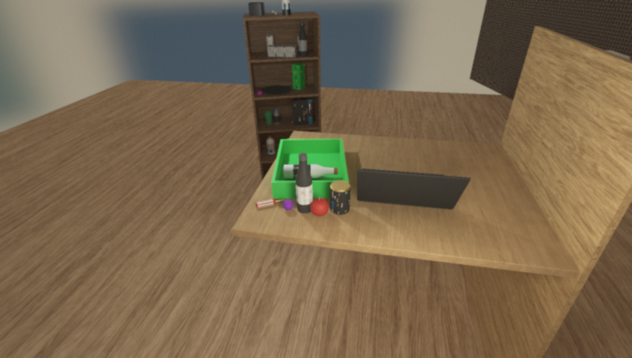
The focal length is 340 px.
whats closer to the camera the point at (228, 241) or the point at (276, 313)
point at (276, 313)

Camera-to-point at (168, 274) range? Use feet. Roughly is fine. Number only.
7

How much distance separates the camera from the point at (279, 198)? Use feet. Roughly is fine. Number only.
4

How far away does the can at (340, 197) sit from the point where this was shot? Use feet. Roughly is fine. Number only.
4

What's the z-distance of the bottle at (303, 186) from the camera? Use feet. Roughly is fine. Number only.
4

Is the laptop at (410, 188) out past 3 feet from the camera? Answer yes or no.
Yes

